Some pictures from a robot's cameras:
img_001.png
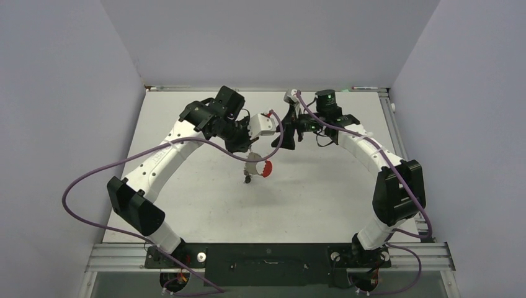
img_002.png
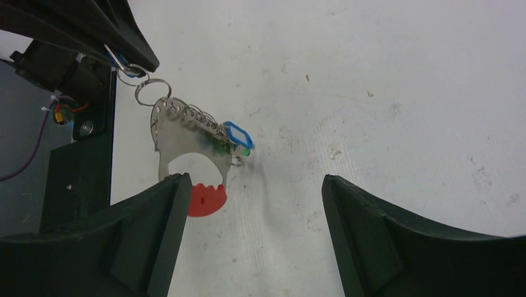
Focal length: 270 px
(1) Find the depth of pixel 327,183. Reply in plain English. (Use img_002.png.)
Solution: Roughly 14.4 centimeters from the viewpoint.
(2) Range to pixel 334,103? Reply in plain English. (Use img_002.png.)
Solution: Its depth is about 37.5 centimeters.
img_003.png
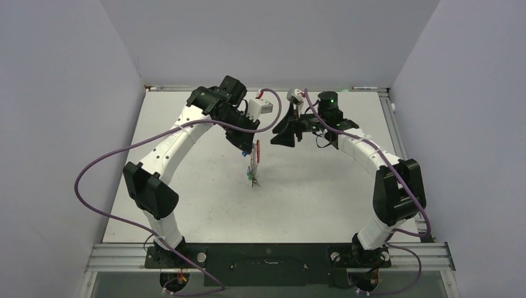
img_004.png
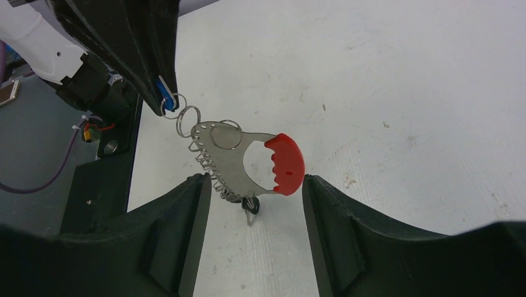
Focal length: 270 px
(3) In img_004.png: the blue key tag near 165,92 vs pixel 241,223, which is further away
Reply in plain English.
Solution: That's pixel 241,223.
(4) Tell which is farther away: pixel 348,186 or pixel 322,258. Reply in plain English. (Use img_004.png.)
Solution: Pixel 348,186 is further.
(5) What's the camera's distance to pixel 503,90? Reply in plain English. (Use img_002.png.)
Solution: The camera is 31.9 centimeters from pixel 503,90.
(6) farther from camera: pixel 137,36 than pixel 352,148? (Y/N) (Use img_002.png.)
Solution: N
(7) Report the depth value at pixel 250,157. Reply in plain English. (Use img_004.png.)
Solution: Approximately 41.3 centimeters.
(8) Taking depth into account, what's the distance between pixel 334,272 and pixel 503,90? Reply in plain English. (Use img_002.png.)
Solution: My estimate is 29.6 centimeters.
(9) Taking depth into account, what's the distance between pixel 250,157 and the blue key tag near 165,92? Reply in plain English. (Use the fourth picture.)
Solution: They're about 25.4 centimeters apart.
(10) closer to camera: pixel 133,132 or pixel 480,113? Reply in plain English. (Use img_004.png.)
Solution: Pixel 480,113 is closest.
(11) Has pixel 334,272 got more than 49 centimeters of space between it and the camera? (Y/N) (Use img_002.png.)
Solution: N
